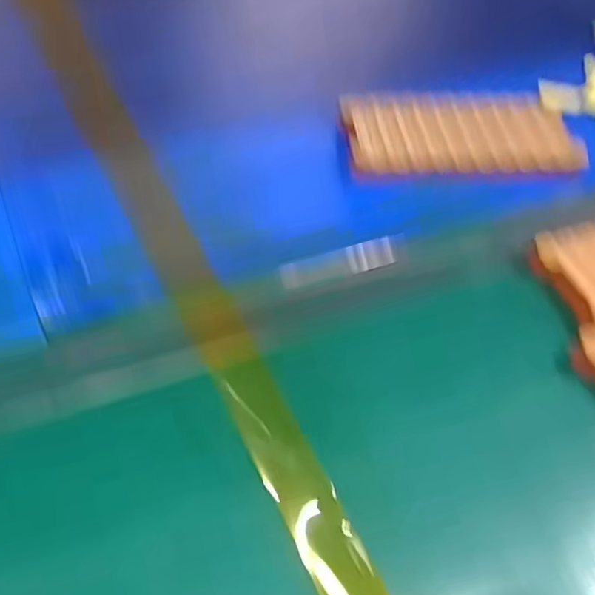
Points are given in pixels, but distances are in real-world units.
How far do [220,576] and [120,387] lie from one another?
1.016ft

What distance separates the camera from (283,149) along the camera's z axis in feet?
4.12

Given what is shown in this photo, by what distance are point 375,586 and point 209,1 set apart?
1.30m

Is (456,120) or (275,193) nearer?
(456,120)

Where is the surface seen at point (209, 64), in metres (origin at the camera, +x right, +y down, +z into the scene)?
(-0.193, -0.456, 1.287)

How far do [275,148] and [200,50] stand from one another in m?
0.25

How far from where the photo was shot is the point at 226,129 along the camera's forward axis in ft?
4.26

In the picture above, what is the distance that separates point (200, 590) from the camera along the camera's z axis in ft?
1.72

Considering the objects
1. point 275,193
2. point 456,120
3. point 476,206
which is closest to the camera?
point 476,206

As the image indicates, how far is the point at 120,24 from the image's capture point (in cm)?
134.7

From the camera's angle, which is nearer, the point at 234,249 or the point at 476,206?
the point at 476,206

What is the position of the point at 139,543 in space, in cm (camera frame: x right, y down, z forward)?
(-15.9, 24.5, 52.5)

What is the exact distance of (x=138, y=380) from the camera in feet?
1.05

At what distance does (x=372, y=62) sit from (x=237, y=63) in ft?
0.95

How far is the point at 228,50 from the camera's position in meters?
1.27

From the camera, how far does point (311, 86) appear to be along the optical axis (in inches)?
47.52

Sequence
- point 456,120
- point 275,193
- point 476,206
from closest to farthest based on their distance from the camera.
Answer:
point 476,206, point 456,120, point 275,193

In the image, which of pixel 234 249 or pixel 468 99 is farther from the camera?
pixel 234 249

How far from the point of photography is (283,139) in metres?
1.25

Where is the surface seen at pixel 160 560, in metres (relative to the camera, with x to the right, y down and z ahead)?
(-0.138, 0.262, 0.523)

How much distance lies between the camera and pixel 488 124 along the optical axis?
502 mm

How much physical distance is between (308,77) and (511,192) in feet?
2.70

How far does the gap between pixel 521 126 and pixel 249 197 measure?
0.84 m
